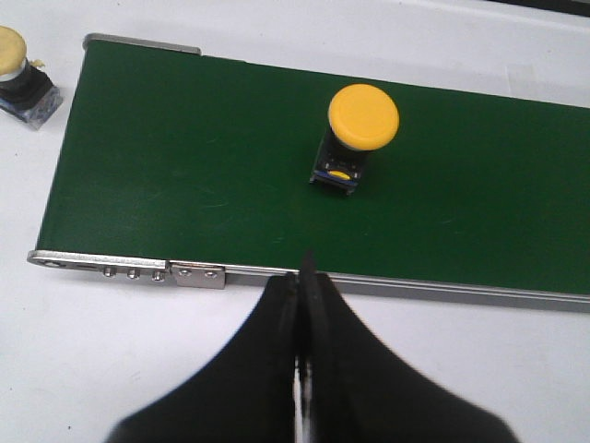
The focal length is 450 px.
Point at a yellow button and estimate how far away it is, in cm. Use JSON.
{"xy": [363, 115], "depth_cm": 24.6}
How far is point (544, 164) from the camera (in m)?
0.336
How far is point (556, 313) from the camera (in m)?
0.371
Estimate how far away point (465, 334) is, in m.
0.353
